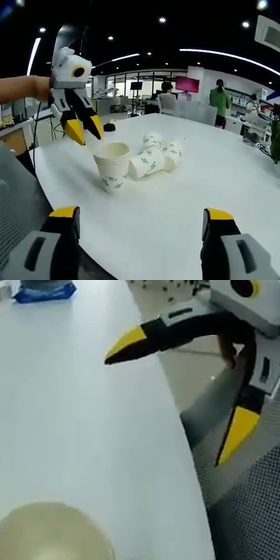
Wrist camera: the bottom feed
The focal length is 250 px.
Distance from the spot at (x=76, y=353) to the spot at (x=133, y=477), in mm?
265 mm or so.
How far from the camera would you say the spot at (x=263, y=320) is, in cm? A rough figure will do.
Close to 19 cm.
